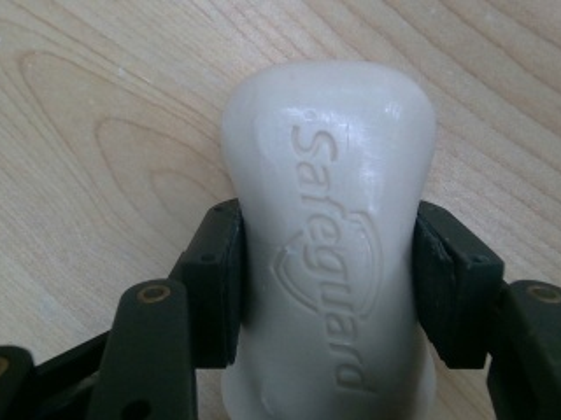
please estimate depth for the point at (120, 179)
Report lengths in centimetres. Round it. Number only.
11
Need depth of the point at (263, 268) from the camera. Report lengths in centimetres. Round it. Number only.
7
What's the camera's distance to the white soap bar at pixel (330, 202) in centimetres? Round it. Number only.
7
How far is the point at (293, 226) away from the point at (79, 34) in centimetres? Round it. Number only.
9
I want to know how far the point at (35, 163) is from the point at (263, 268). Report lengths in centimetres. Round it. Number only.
8
